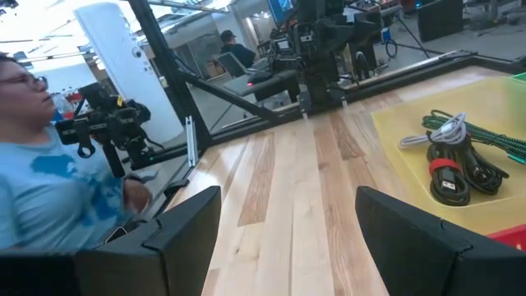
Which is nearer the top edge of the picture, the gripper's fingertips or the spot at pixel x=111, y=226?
The gripper's fingertips
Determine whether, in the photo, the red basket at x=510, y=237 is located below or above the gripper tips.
Below
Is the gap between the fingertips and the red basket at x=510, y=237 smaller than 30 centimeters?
Yep
